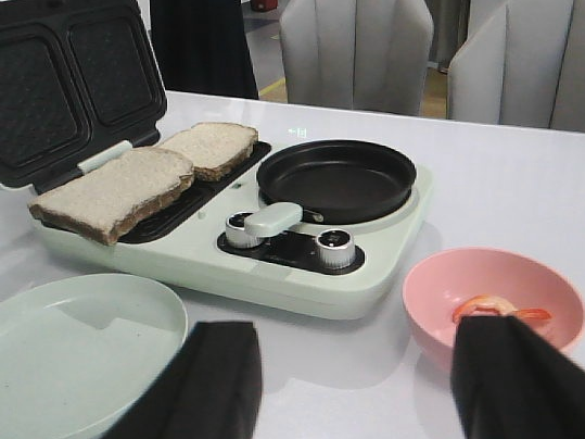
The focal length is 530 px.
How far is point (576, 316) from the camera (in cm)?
38.9
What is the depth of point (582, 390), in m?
0.081
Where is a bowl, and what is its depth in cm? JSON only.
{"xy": [449, 277], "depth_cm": 45.4}
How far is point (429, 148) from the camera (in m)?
0.802
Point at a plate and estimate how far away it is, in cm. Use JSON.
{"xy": [88, 340], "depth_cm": 44.1}
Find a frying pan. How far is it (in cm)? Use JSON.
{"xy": [343, 180], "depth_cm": 58.3}
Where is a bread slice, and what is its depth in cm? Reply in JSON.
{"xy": [100, 204], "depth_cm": 48.9}
